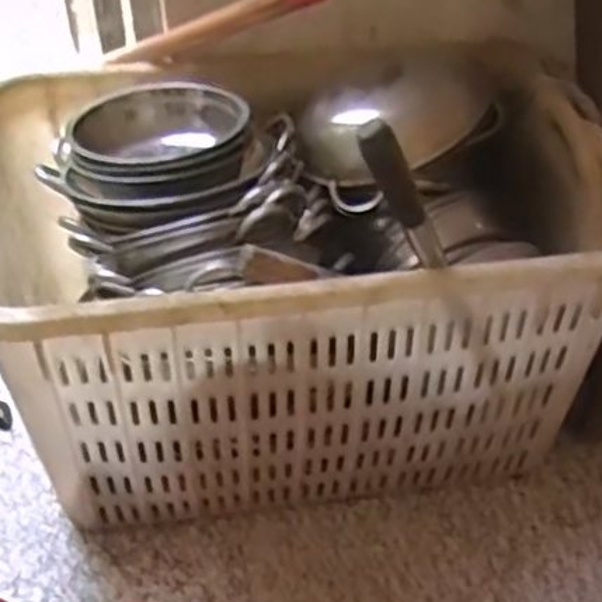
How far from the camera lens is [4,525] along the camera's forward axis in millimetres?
1000

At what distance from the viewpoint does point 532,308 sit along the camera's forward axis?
0.85 m

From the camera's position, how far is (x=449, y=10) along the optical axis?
120.6 centimetres

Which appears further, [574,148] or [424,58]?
[424,58]

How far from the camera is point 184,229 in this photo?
90.6 cm

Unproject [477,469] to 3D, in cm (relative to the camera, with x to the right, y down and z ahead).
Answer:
(21.9, 21.1, 101.3)

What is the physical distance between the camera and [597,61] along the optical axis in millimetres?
1076

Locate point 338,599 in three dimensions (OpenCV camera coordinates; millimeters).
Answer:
(44, 344, 919)

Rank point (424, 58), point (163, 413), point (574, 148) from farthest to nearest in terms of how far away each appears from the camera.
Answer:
point (424, 58) > point (574, 148) > point (163, 413)

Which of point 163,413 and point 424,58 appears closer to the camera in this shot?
point 163,413

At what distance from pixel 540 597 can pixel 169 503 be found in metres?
0.44

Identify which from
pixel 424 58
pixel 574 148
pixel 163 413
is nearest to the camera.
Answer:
pixel 163 413

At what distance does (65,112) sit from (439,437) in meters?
0.63

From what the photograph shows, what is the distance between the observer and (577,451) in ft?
3.61

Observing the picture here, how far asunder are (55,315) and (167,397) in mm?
149

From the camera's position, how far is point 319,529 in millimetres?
999

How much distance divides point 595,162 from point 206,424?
51.1 centimetres

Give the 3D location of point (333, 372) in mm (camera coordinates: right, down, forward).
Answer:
(32, 75, 834)

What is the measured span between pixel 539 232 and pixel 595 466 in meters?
0.33

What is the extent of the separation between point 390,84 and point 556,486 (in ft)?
1.74

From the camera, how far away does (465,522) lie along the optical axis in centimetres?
100.0

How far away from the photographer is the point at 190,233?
0.91 meters
